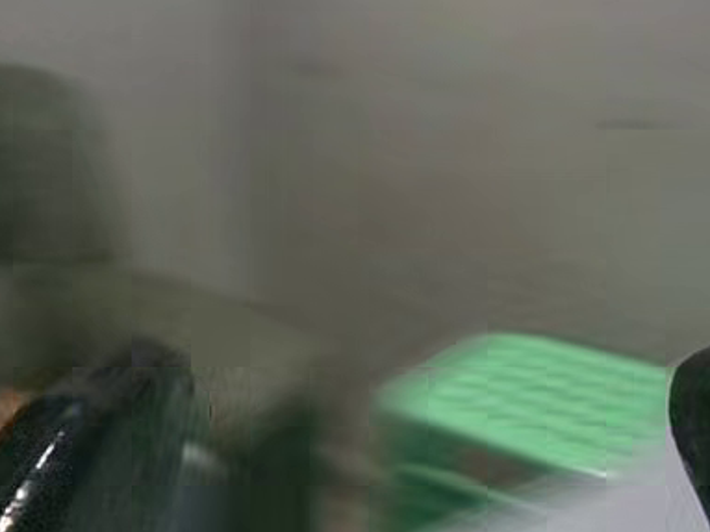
more remote of the spot at <451, 380> and the spot at <88, 442> = the spot at <451, 380>
farther from viewpoint the spot at <697, 462> vs the spot at <697, 202> = the spot at <697, 202>
the spot at <245, 384> camera range = 33.4 inches
the spot at <78, 410> vs the spot at <659, 47> nearer camera = the spot at <78, 410>
spatial distance the spot at <88, 442> to the spot at <451, 380> = 28.7 inches
